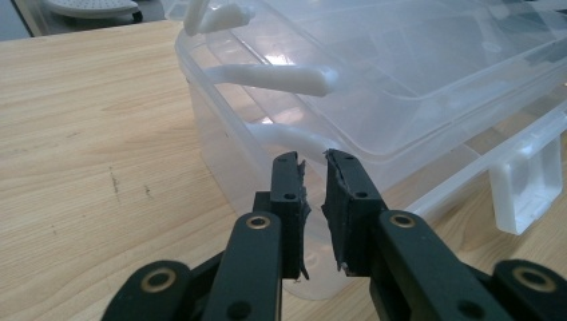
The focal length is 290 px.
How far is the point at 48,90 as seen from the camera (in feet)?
0.973

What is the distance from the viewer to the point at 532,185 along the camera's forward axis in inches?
8.24

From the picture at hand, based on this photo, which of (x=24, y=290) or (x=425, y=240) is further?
(x=24, y=290)

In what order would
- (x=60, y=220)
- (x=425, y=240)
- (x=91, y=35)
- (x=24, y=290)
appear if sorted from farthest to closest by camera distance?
(x=91, y=35)
(x=60, y=220)
(x=24, y=290)
(x=425, y=240)

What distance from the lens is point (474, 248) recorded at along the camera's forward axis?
8.94 inches

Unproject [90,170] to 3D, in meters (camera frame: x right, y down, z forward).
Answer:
(-0.159, 0.008, 0.236)

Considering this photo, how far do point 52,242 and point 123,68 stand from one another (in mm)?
219

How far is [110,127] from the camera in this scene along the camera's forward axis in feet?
0.889

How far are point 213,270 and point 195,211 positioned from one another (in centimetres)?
16.3

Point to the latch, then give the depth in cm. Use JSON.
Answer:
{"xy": [528, 187], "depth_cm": 20.7}

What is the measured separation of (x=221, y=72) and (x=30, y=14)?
51.49 inches

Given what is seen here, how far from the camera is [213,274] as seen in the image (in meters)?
0.067

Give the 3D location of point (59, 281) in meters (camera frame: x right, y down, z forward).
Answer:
(-0.139, 0.075, 0.178)

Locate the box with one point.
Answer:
(403,80)

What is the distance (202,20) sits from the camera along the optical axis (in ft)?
0.576

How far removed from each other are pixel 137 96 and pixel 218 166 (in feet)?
0.475

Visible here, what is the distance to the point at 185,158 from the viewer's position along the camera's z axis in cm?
25.6

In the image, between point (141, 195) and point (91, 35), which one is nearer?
point (141, 195)

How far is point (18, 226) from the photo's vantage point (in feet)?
0.650
